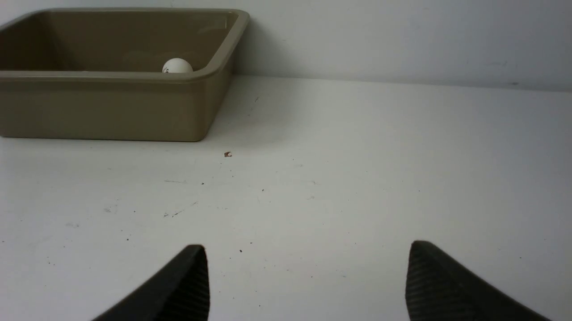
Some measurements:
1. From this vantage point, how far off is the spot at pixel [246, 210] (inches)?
14 in
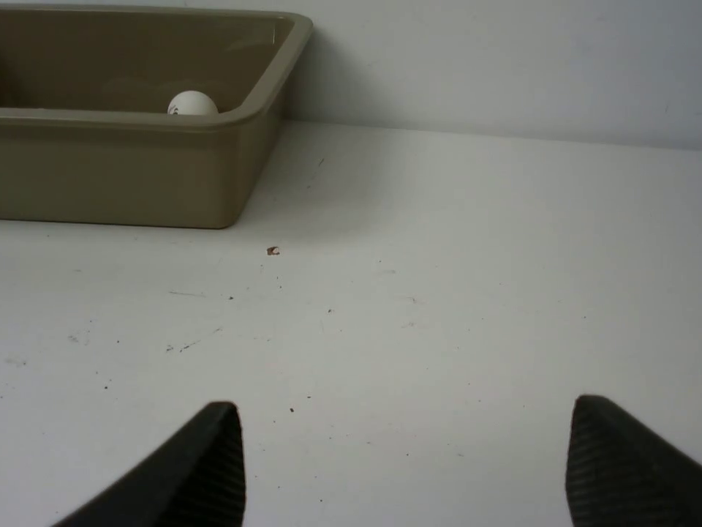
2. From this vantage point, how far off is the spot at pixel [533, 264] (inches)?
16 in
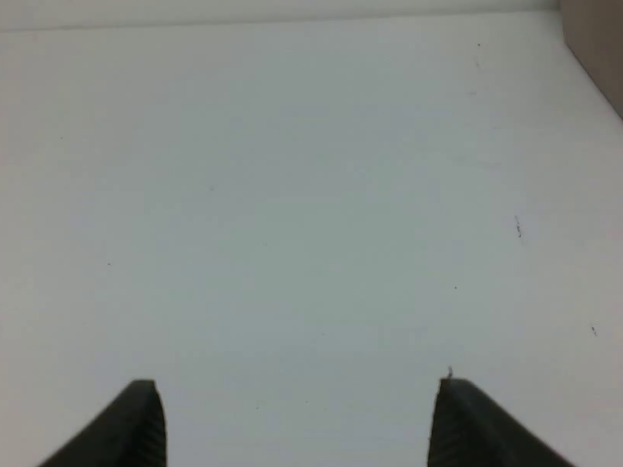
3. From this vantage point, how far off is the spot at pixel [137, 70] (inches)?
20 in
